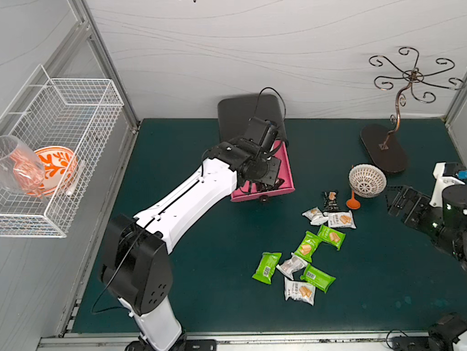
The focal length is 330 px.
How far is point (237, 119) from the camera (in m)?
1.03
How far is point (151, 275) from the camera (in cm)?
44.7
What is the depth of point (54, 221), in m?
0.57
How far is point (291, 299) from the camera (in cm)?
82.7
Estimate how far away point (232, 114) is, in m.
1.07
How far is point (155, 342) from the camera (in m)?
0.60
